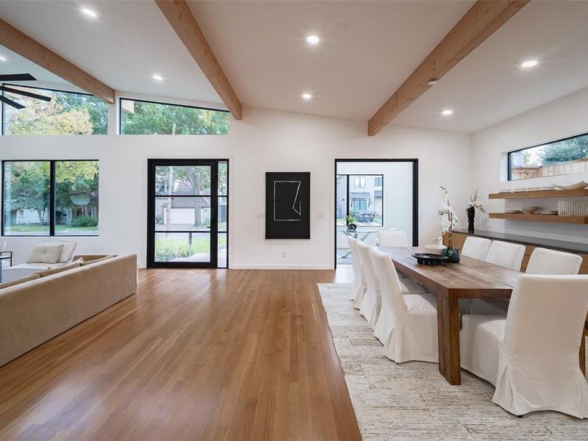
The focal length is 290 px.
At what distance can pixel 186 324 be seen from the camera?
321 centimetres

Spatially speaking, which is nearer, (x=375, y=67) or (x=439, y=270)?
(x=439, y=270)

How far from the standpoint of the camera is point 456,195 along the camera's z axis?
6002 millimetres

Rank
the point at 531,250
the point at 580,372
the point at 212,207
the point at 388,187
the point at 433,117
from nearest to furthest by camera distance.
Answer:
the point at 580,372, the point at 531,250, the point at 433,117, the point at 212,207, the point at 388,187

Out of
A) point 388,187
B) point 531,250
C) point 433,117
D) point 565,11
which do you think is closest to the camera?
point 565,11

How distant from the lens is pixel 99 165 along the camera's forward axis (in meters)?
6.23

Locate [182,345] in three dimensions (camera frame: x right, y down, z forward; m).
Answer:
(-1.02, 1.15, 2.73)

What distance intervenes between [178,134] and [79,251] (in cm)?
323

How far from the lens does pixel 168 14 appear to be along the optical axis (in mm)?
2665

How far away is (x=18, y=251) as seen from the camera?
629 cm

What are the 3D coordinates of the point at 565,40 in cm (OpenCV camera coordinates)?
(249, -165, 265)

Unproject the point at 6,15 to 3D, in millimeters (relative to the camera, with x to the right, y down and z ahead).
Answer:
(-3579, -2559, 3746)

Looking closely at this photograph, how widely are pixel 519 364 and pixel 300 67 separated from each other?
3.87 m

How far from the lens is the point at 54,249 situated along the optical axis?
5.19 meters

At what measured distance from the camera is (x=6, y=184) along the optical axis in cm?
646

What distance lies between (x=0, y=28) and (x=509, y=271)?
648 centimetres

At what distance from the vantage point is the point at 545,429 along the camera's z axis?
5.22 ft

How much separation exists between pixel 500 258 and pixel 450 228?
881 millimetres

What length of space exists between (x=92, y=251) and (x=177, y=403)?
5.64 m

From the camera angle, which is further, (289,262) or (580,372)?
(289,262)

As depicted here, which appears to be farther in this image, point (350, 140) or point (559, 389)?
point (350, 140)

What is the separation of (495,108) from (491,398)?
4.31m

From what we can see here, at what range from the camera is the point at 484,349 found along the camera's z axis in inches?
78.2
